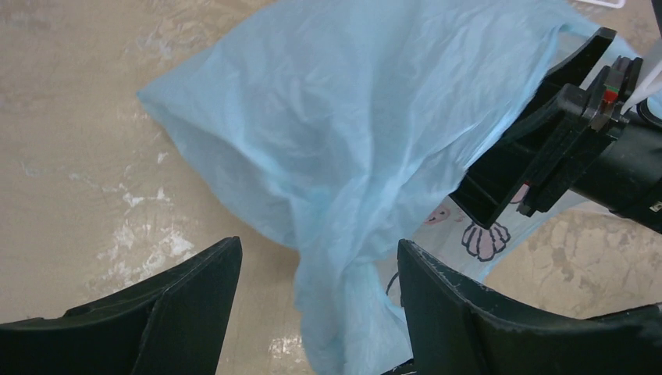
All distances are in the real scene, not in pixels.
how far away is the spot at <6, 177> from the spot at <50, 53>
around 12 cm
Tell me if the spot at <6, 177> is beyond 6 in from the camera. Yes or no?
yes
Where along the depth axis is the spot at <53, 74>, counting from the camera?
around 32 cm
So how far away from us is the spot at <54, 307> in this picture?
around 29 cm
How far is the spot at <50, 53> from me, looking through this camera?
around 32 cm
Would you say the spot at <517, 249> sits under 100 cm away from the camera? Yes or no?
yes
